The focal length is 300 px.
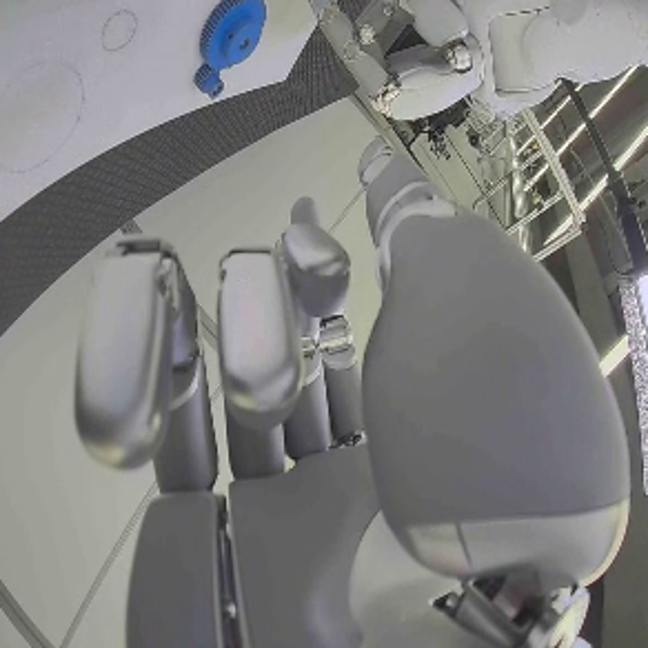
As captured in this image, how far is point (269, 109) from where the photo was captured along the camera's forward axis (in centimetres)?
39.1

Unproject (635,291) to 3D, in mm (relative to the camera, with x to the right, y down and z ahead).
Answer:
(605, -23, 374)

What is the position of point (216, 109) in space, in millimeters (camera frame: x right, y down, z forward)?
(-124, -179, 282)

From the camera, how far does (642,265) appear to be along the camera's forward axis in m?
0.364

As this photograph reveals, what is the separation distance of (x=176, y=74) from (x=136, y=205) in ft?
0.460

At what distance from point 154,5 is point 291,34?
188mm

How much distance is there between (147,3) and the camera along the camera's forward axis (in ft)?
0.395

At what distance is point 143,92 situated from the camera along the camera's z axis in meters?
0.178

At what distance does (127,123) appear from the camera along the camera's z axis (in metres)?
0.188

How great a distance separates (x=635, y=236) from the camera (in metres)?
0.382

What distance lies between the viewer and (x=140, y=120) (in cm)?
19.9

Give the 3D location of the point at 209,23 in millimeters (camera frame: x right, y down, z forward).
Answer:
(-95, -172, 170)

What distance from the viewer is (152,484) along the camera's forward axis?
843mm

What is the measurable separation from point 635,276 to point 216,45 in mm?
739

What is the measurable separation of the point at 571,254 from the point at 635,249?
2104mm

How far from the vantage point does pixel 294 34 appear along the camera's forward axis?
26.8 cm
